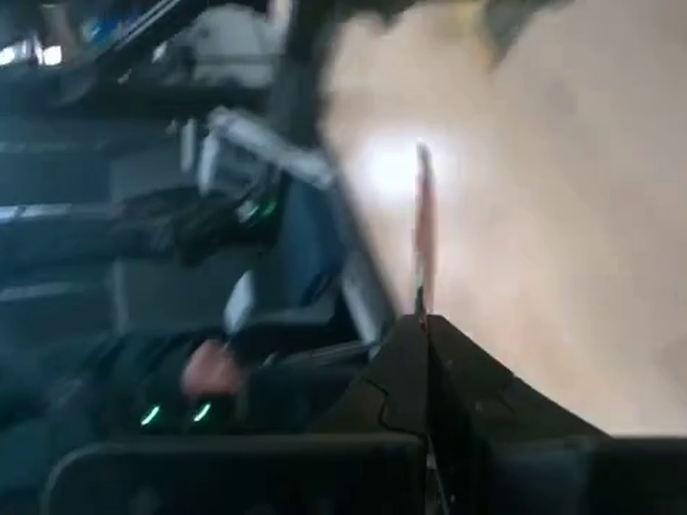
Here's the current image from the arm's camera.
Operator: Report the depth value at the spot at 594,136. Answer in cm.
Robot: Looks like 20.5 cm.
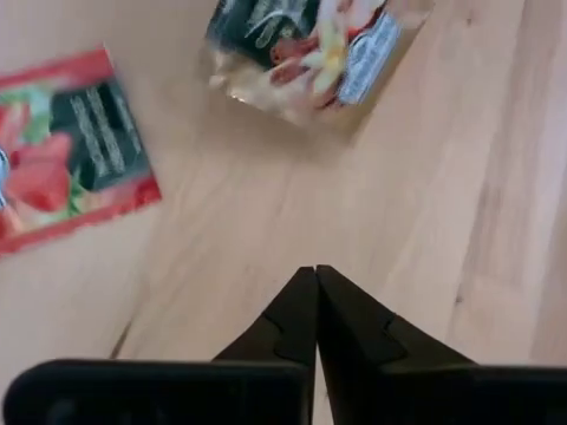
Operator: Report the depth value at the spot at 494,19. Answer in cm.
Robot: Looks like 21.1 cm.
